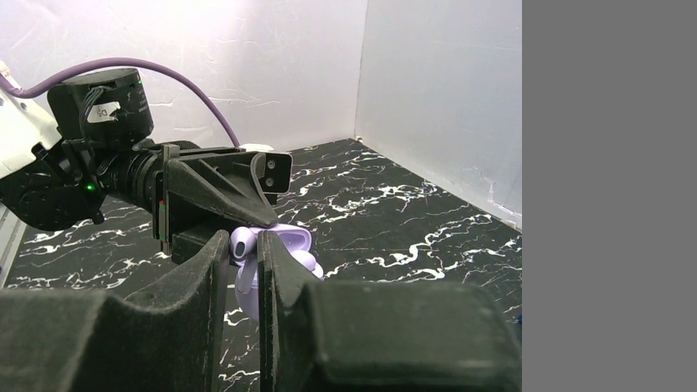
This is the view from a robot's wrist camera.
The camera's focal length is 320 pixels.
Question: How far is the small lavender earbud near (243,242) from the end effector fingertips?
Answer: 0.2 inches.

